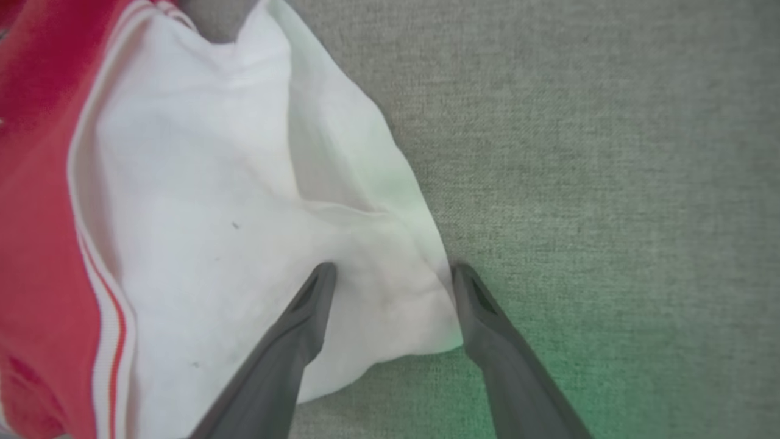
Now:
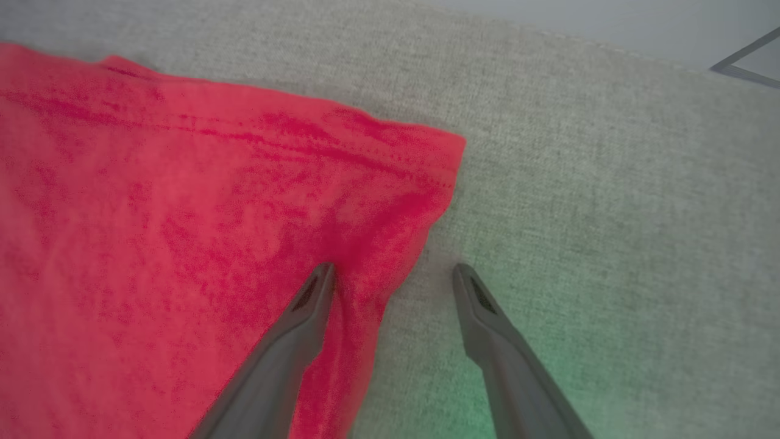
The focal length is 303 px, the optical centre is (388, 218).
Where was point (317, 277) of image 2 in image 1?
on the gripper
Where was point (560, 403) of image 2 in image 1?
on the gripper
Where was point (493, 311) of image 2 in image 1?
on the gripper
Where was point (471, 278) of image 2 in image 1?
on the gripper
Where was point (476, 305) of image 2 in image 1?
on the gripper
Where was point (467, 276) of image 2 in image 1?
on the gripper
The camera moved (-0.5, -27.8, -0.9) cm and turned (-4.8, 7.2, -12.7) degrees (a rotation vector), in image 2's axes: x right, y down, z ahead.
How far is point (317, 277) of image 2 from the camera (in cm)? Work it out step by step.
In image 1: it moves with the camera, so can't triangulate
Depth by eye ≈ 10.3 cm
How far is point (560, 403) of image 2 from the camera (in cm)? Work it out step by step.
In image 1: it moves with the camera, so can't triangulate
Depth by eye ≈ 6.2 cm
